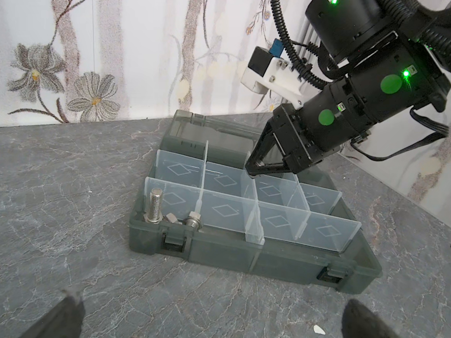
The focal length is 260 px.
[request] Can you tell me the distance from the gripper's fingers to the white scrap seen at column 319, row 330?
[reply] Roughly 10 inches.
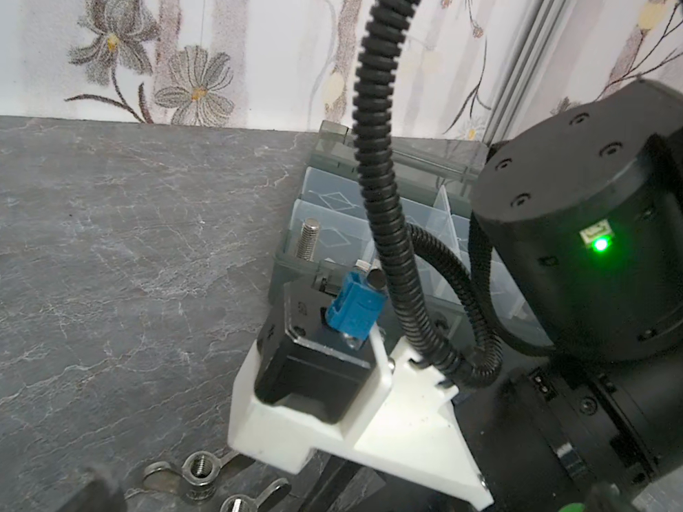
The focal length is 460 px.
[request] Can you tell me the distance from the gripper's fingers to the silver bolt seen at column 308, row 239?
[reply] Roughly 11 inches.
